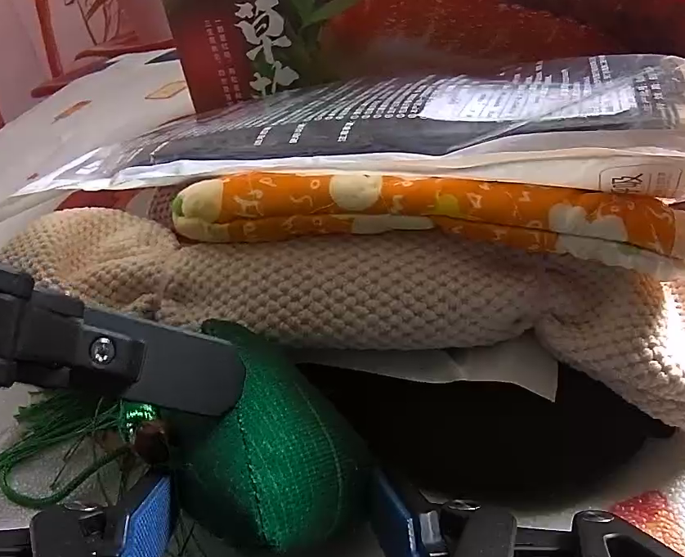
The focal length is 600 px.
What's the range from the camera to point (659, 31)? Measure in inches. Just the number. 8.8
Which is further off, point (36, 339) or point (406, 292)? point (406, 292)
Can you tell how far point (330, 552) is from the camera? Measure in inches. Just the number. 6.5
Is the camera more than 17in away from point (417, 86)? No.
Can you tell how far point (136, 521) is from the camera? Measure in inches. Just the number. 3.7
If you measured straight from point (659, 31) to point (136, 521) with a ruler, what would you get? Measure in inches. Just the number. 10.4
